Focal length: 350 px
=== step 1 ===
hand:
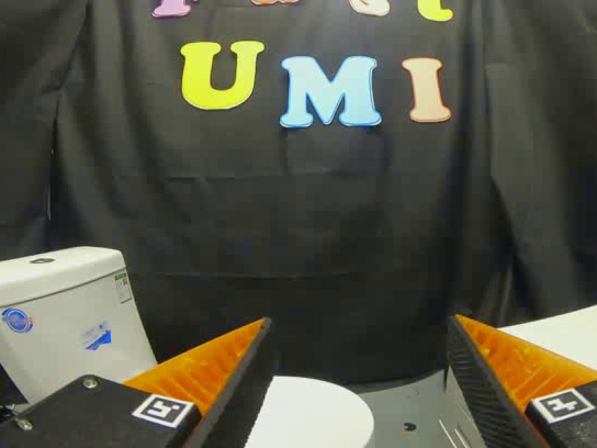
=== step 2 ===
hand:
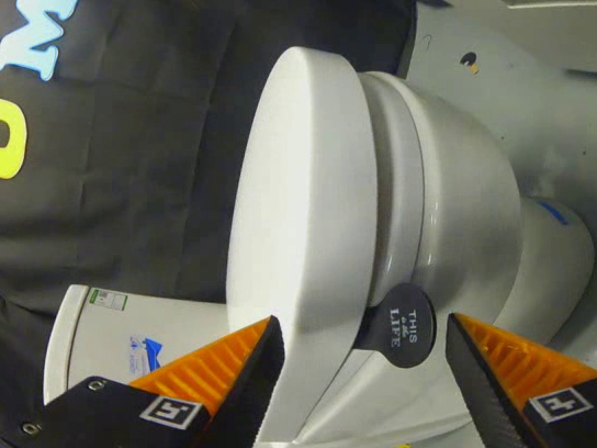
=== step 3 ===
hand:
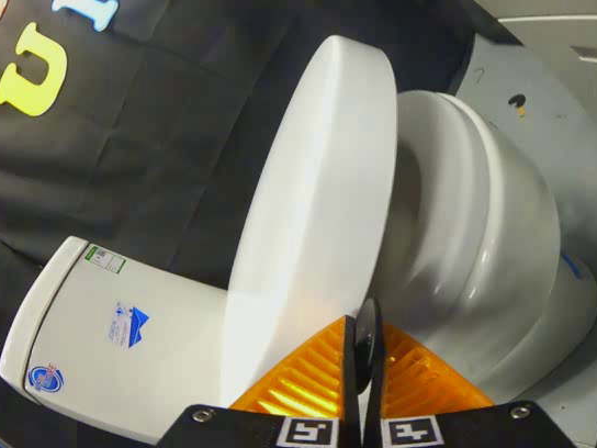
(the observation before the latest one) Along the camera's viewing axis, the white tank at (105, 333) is 469 millimeters out.
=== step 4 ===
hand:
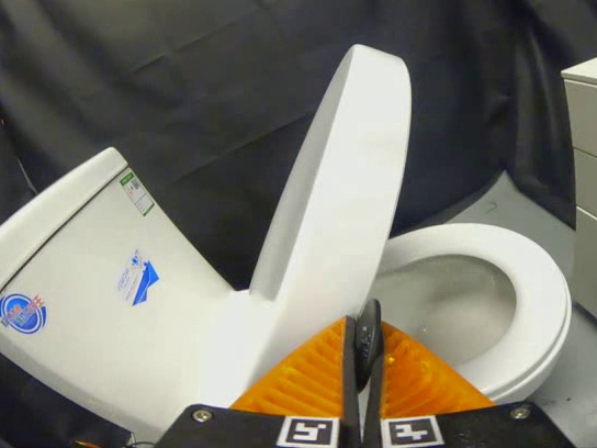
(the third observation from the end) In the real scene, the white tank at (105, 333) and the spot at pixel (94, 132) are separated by 783 millimeters, point to point.
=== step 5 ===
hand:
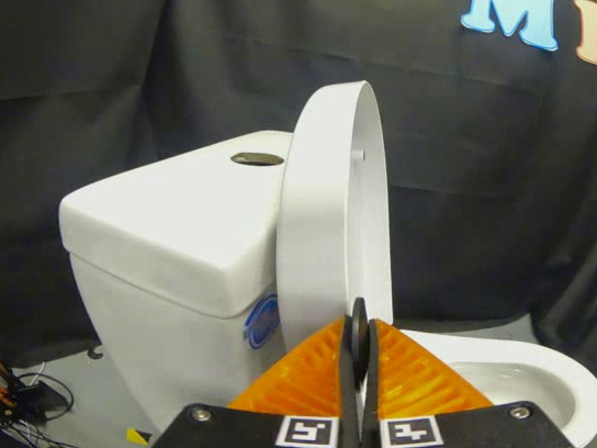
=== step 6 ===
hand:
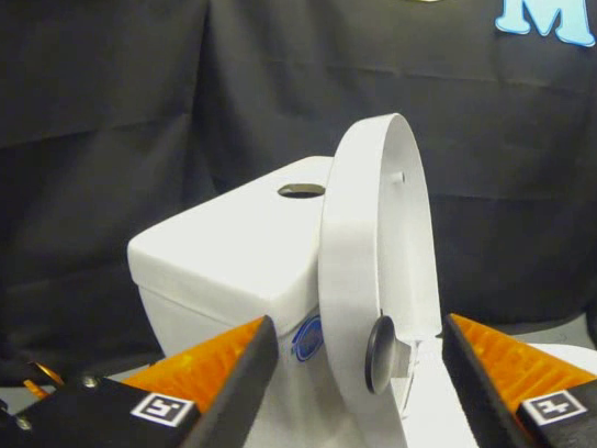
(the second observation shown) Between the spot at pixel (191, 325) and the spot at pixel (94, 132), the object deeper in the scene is the spot at pixel (94, 132).
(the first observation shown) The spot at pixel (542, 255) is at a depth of 948 millimeters.
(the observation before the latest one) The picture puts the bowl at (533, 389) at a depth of 454 millimeters.
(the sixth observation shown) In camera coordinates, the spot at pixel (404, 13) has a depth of 810 millimeters.
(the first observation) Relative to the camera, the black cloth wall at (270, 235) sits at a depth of 1237 millimeters.
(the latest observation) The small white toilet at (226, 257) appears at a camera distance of 233 millimeters.
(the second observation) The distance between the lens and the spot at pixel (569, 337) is 454 millimeters.
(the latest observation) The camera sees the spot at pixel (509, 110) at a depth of 857 millimeters.
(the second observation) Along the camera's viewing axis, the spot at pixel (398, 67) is 1097 millimeters out.
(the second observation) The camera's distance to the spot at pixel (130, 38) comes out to 860 millimeters.
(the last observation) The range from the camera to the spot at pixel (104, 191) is 851 millimeters.
